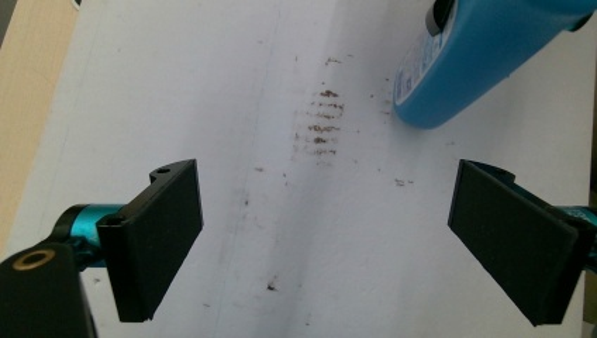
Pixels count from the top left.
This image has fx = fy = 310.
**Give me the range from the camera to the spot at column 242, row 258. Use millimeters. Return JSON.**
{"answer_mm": 267}

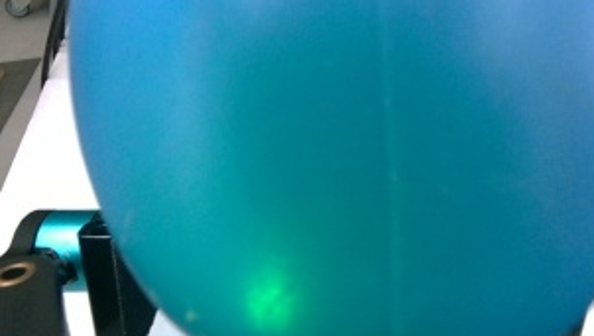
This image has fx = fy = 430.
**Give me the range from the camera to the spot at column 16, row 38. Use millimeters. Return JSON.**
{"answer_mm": 1901}

